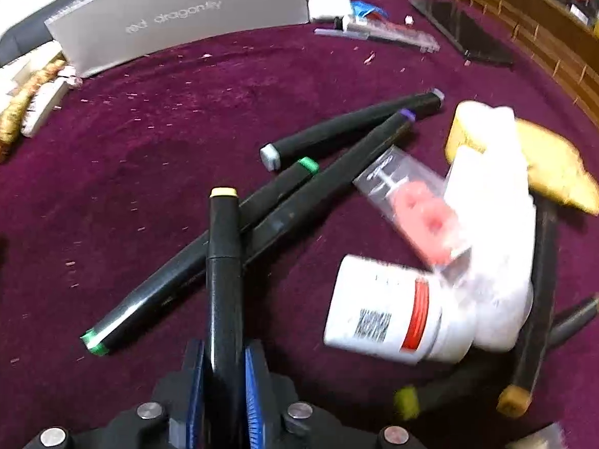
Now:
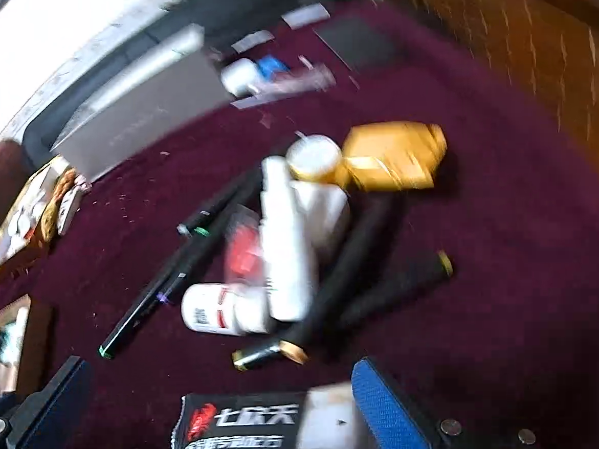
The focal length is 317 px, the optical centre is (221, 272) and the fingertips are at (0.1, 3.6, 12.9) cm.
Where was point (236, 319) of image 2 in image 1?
[435, 338]
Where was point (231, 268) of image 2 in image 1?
[414, 243]
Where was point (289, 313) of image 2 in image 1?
[501, 340]
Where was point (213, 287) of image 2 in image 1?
[397, 274]
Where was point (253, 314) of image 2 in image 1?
[458, 334]
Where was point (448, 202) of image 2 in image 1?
[581, 234]
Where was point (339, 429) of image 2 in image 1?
out of view
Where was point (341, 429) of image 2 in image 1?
out of view
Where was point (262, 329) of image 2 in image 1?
[456, 357]
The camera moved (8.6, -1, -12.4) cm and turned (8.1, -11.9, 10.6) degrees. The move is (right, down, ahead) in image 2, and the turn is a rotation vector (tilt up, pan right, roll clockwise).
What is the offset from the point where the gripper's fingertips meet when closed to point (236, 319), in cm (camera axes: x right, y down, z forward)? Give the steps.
In image 1: (435, 338)
Lens distortion: too large to triangulate
Depth ≈ 19.6 cm
Right of the camera = (x - centre x) × depth / focal length = (236 - 221) × 19.6 / 317 = 0.9 cm
Down from the camera = (y - centre y) × depth / focal length = (319 - 272) × 19.6 / 317 = 2.9 cm
From the fingertips = (right, down, depth) - fingertips = (0.9, 2.9, 19.6) - (0.1, 3.6, 12.9) = (0.8, -0.7, 6.7) cm
If I closed now, would that point be between the fingertips? no
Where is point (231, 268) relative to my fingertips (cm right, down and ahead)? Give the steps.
In image 1: (414, 243)
Lens distortion: large, but it has little effect on this depth
Without the rotation = (414, 243) rotated by (-8.1, 11.9, -10.6) degrees = (509, 240)
Disparity in x = 509 - 231 = 278 px
Pixels from centre = 509 - 221 = 288 px
Depth = (focal length × move right - pixels from centre × move ahead) / disparity = (317 × 8.6 - 288 × (-12.4)) / 278 = (2726.2 - (-3571.2)) / 278 = 6297.4 / 278 = 22.7 cm
Right of the camera = (x - centre x) × depth / focal length = (231 - 221) × 22.7 / 317 = 0.7 cm
Down from the camera = (y - centre y) × depth / focal length = (268 - 272) × 22.7 / 317 = -0.3 cm
From the fingertips = (right, down, depth) - fingertips = (0.7, -0.3, 22.7) - (0.1, 3.6, 12.9) = (0.6, -3.9, 9.8) cm
If I closed now, would that point be between the fingertips? no
